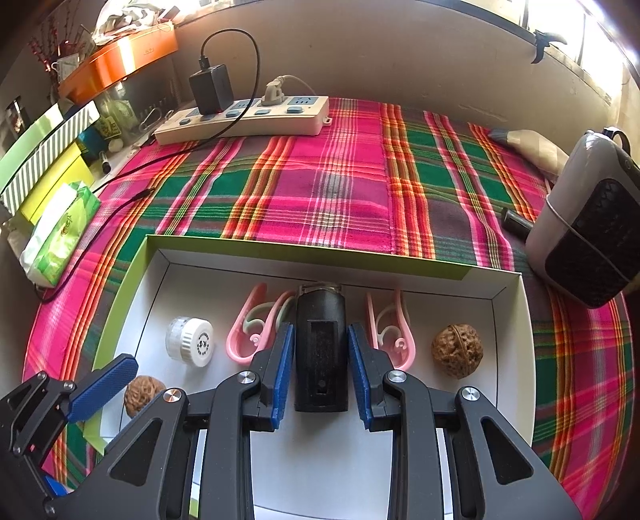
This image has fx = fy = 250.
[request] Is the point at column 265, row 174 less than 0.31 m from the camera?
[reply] yes
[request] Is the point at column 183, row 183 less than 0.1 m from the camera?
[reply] no
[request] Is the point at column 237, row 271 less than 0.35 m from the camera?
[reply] yes
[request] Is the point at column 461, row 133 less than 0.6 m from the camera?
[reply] yes
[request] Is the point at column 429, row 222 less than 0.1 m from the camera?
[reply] no
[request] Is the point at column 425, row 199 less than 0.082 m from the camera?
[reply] no
